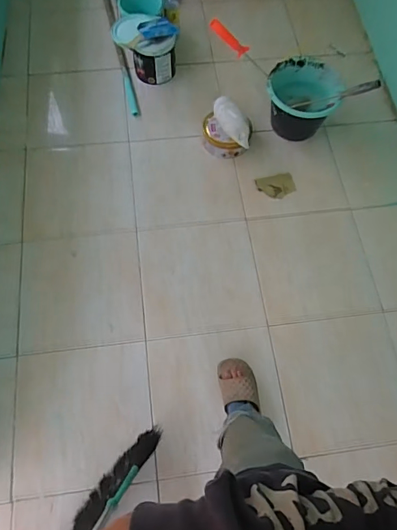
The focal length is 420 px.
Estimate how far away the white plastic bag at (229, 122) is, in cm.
152.5
